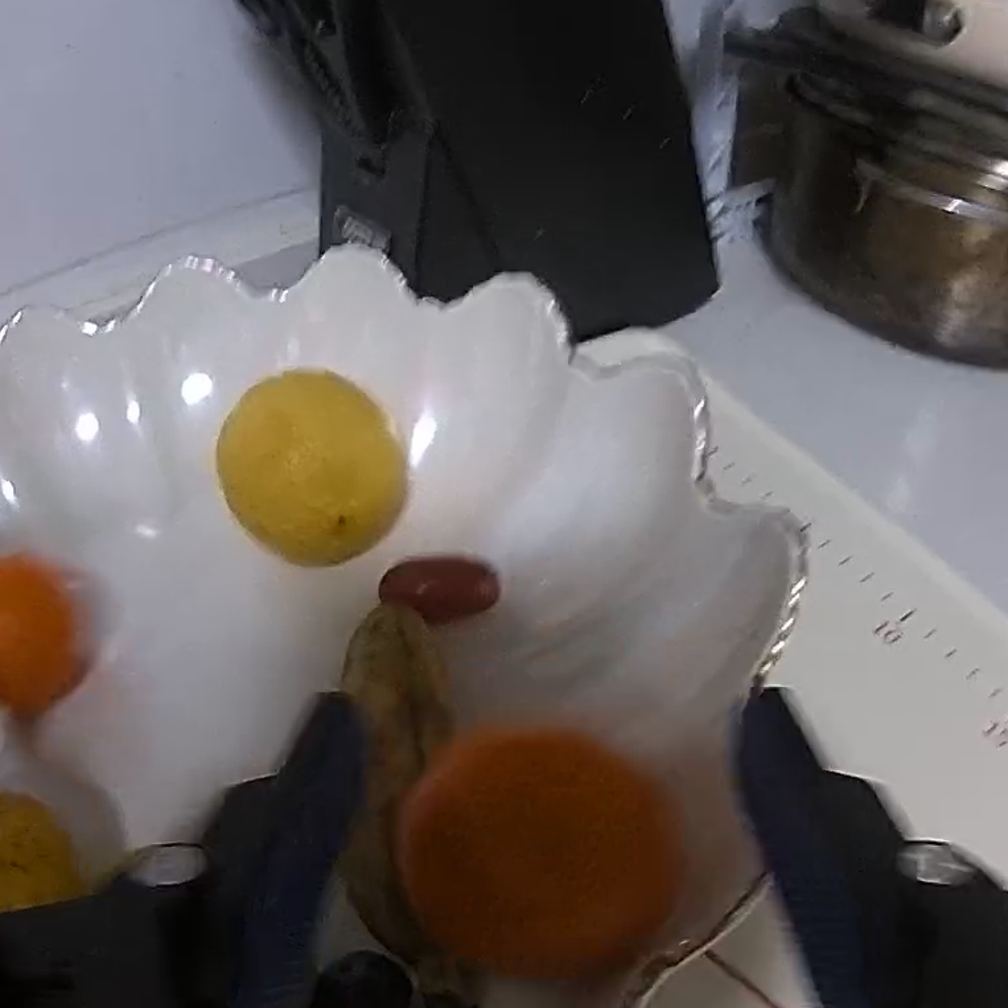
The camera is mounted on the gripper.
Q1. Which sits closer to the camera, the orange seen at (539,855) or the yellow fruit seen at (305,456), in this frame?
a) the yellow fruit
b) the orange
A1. b) the orange

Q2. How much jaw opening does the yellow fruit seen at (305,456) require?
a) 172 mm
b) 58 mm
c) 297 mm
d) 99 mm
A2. b) 58 mm

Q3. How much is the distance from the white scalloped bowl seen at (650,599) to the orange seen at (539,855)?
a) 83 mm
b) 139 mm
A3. a) 83 mm

